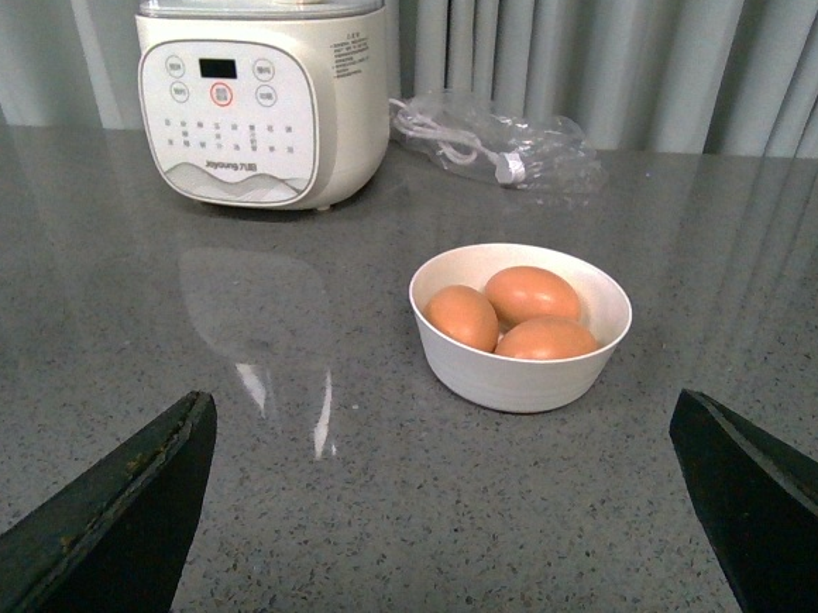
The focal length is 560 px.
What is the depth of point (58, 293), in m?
0.393
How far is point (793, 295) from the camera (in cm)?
39.8
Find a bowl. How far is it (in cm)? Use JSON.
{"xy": [504, 384], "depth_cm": 27.2}
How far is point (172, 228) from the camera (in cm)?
48.5
